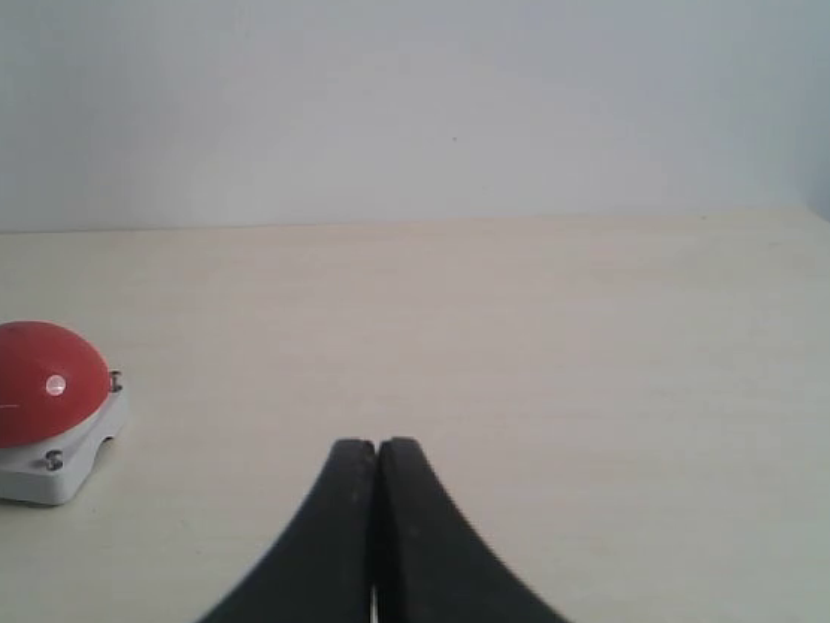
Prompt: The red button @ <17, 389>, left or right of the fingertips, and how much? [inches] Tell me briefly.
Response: The TCP must translate sideways to align with the red button @ <17, 389>, by 7.1 in left.

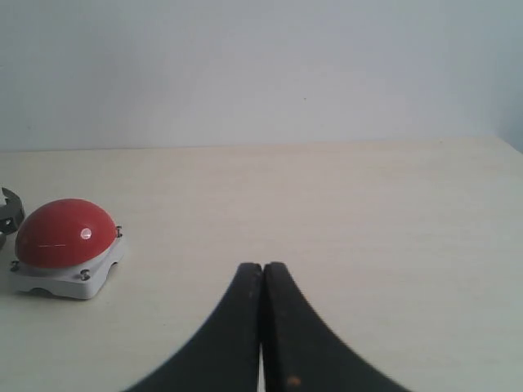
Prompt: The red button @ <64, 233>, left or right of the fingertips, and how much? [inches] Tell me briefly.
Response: The TCP must translate sideways to align with the red button @ <64, 233>, by 7.1 in left.

